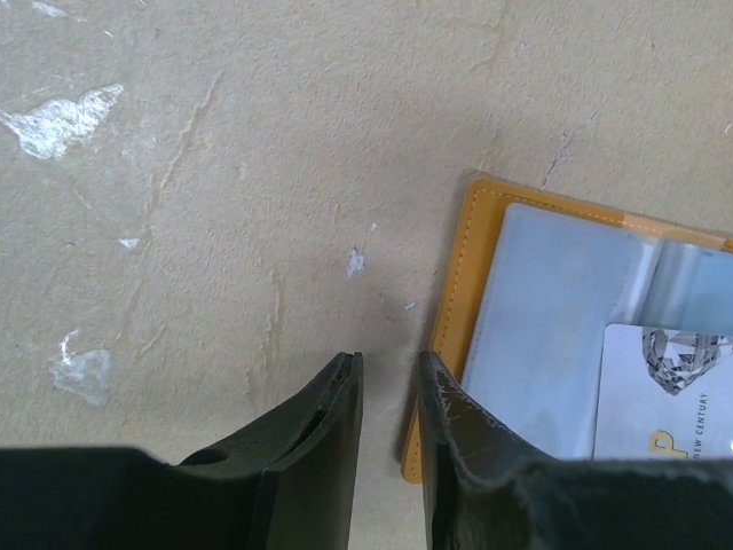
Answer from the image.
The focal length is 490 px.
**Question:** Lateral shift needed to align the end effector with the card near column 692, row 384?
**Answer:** right by 100 mm

